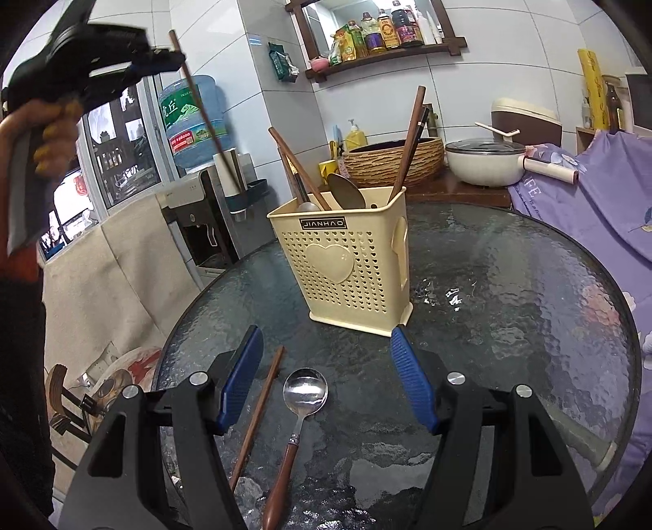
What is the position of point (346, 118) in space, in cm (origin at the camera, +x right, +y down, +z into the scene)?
(10.4, -71.5, 109.2)

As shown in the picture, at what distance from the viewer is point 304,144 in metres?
1.04

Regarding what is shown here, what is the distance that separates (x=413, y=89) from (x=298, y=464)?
125.8 cm

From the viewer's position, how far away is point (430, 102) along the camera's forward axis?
87.7cm

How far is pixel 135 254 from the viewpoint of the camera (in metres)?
0.85

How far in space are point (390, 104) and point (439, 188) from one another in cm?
56.0

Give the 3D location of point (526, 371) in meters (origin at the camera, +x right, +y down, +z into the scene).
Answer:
(0.202, 0.109, 0.174)

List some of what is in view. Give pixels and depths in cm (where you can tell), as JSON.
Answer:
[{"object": "round glass table", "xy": [509, 285]}, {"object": "chopstick", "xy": [199, 104]}, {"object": "cream perforated utensil holder", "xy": [346, 261], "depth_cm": 24.9}, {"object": "metal spoon", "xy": [304, 395], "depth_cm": 21.9}]

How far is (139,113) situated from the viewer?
803 millimetres

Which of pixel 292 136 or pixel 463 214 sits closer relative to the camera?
pixel 463 214

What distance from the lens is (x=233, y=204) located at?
0.86 meters

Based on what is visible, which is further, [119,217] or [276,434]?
[119,217]

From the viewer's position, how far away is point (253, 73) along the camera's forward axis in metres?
0.75

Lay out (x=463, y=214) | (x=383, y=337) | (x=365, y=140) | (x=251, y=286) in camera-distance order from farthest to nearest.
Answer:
(x=365, y=140)
(x=463, y=214)
(x=251, y=286)
(x=383, y=337)

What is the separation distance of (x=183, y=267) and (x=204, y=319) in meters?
0.81

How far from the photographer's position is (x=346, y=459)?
0.17 m

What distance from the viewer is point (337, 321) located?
0.32 m

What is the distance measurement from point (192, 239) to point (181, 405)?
1136mm
